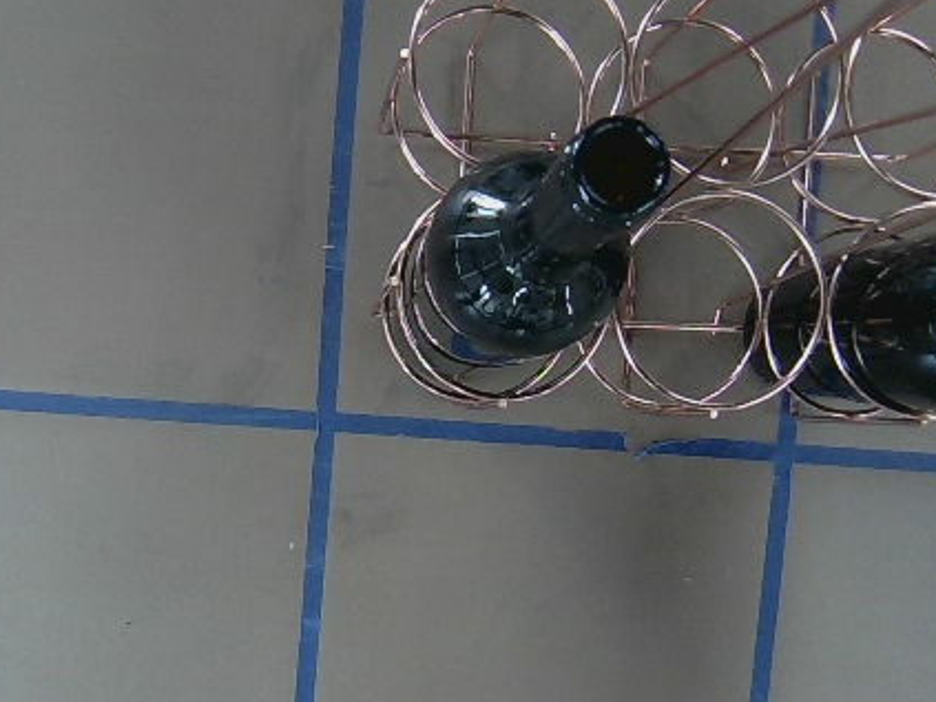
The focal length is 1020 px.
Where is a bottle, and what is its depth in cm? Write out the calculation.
Location: (529, 235)
Edge pixels: (523, 153), (588, 330)
Size in the image = √((588 - 523)² + (330 - 153)²) = 189 px
Actual size ≈ 6.4 cm
Depth = focal length × actual size / size in the image = 1020 × 6.4 / 189 = 34.5 cm
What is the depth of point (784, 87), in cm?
51.4
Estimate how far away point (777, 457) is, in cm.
52.9
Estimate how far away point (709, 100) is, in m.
0.51
